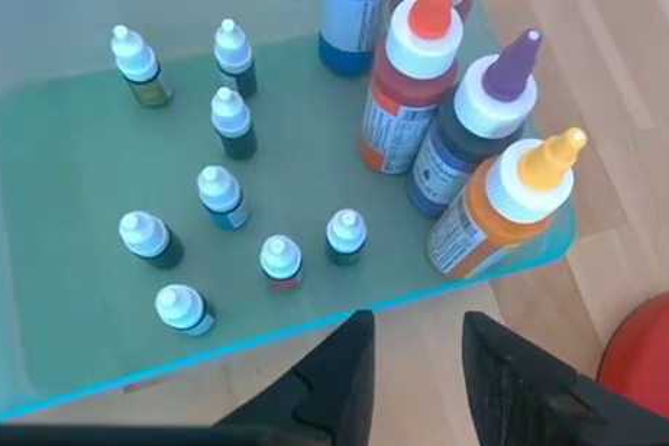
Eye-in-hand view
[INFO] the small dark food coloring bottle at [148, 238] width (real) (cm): 1.8
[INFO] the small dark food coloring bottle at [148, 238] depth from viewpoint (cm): 19.6
